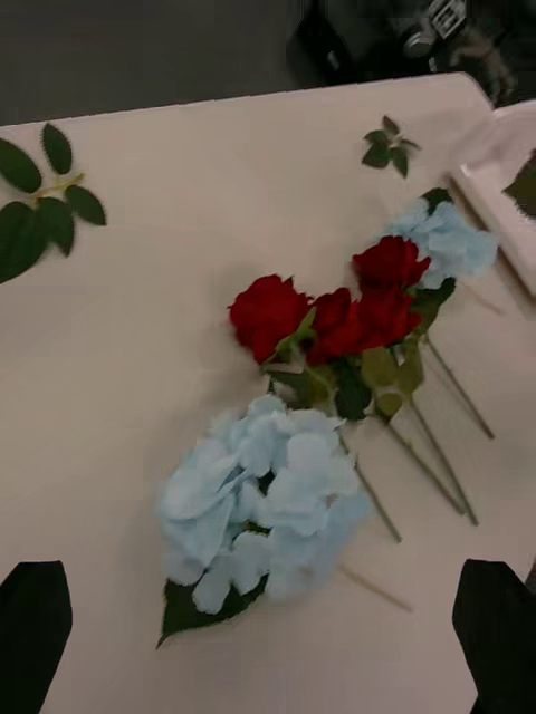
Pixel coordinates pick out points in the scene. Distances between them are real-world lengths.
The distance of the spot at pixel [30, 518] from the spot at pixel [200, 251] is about 12 in.
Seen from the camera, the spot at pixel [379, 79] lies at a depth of 79 in.
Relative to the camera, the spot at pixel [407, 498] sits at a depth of 19 in.
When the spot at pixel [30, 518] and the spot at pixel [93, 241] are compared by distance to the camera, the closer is the spot at pixel [30, 518].
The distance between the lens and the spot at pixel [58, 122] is 17 in.
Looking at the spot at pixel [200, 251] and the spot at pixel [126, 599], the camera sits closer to the spot at pixel [126, 599].
